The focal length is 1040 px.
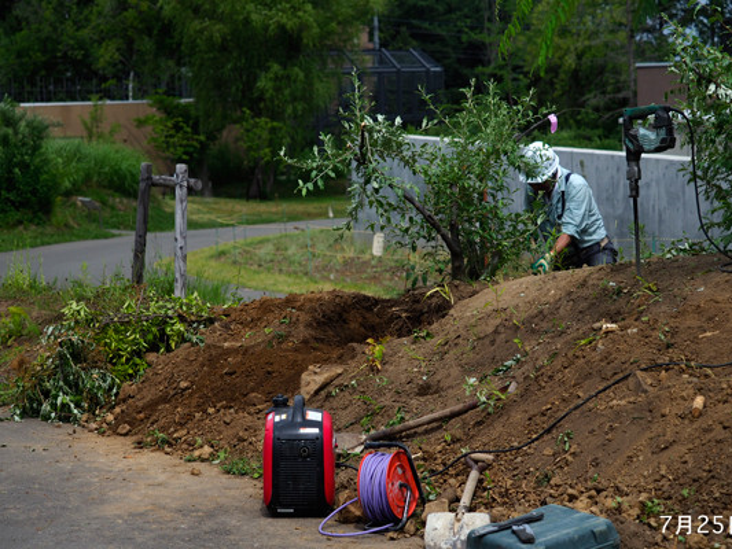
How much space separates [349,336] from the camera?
29.9 feet

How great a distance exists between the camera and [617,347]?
6439 mm

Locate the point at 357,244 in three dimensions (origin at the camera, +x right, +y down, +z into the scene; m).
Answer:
(-0.15, -0.55, 19.36)

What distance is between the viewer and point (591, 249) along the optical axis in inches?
356

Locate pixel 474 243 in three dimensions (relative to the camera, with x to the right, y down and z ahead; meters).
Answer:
(0.99, -0.28, 9.49)

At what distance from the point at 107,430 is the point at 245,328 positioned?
5.38 ft

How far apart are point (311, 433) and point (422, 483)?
736 millimetres

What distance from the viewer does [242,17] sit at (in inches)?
1249

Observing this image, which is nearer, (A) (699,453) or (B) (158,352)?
(A) (699,453)

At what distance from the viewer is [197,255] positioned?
751 inches

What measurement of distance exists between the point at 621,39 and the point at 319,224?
13992 mm

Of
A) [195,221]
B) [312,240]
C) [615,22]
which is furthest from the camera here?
[615,22]

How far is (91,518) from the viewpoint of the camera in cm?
611

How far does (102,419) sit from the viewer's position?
854 cm

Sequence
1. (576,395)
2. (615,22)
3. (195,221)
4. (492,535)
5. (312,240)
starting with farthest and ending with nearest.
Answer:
(615,22), (195,221), (312,240), (576,395), (492,535)

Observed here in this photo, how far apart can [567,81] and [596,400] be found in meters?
32.0

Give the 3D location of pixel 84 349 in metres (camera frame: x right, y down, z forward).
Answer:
(-2.43, 0.65, 8.92)

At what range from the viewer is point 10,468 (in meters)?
7.24

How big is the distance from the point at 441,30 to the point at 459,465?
52002mm

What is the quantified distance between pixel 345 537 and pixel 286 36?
28.8 metres

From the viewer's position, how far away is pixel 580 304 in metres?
7.31

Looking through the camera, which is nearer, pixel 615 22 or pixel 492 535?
pixel 492 535

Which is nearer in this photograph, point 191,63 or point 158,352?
point 158,352
